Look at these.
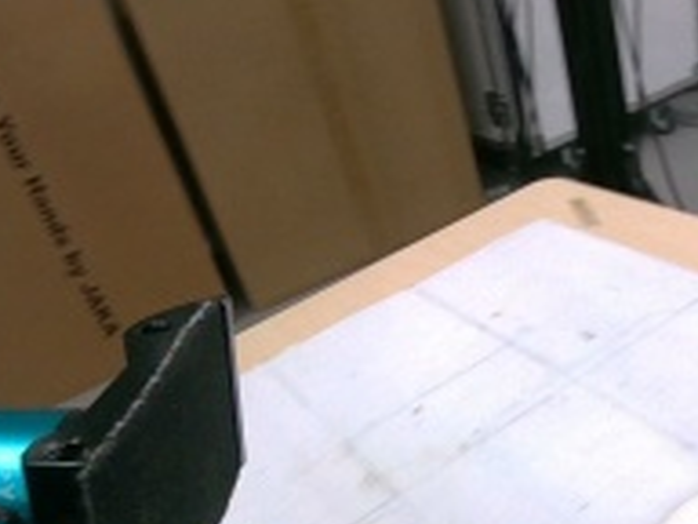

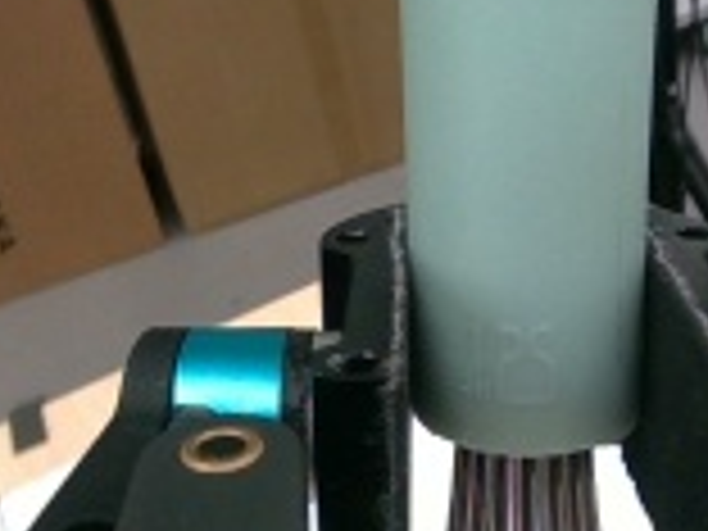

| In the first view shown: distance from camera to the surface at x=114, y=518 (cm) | 7 |
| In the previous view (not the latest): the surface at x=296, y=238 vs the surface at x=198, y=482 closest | surface at x=198, y=482 |
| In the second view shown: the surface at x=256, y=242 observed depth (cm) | 215 |
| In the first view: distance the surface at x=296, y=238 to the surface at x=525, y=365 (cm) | 172 |
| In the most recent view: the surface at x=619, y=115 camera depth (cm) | 9 |
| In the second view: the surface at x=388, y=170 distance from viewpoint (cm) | 231 |
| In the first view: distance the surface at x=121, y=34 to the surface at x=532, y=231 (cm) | 157 |
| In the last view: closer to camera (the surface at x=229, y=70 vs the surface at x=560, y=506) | surface at x=560, y=506 |
